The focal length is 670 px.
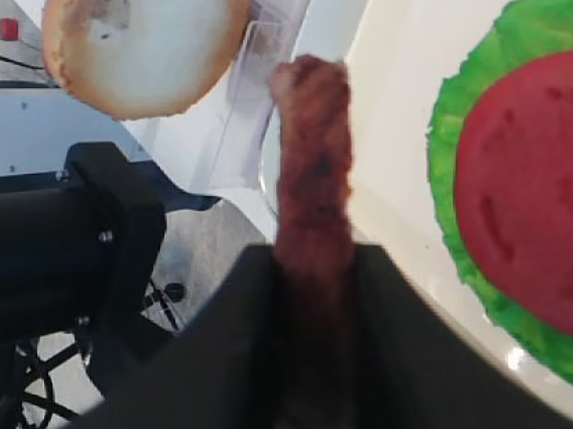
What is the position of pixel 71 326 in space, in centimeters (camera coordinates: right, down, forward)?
(-14.7, 7.6, 48.1)

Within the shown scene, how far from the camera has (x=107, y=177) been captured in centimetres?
46.3

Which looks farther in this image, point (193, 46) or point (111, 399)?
point (193, 46)

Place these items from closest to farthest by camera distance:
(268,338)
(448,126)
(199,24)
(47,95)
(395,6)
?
1. (268,338)
2. (448,126)
3. (395,6)
4. (199,24)
5. (47,95)

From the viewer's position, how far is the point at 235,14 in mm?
317

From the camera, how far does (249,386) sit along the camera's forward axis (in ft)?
0.264

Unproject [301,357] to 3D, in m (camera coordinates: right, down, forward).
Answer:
(0.003, 0.023, 0.111)

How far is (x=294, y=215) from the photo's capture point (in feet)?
0.351

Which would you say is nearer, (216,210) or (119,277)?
(119,277)

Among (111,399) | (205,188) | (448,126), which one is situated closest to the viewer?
(111,399)

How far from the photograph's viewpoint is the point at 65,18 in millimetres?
271

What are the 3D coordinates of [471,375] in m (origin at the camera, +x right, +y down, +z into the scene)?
(0.021, 0.018, 0.078)

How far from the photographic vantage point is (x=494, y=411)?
0.070m

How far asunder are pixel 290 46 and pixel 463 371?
0.771ft

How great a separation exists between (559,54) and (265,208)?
0.605ft

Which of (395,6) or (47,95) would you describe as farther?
(47,95)

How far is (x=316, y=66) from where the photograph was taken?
0.114 m

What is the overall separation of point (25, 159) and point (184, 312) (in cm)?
116.0

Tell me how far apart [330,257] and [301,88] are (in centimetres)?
2.9

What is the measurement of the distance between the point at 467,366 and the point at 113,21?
24.5 cm

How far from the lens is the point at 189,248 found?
2.039 m

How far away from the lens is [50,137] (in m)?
1.011

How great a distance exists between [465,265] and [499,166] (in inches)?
1.50
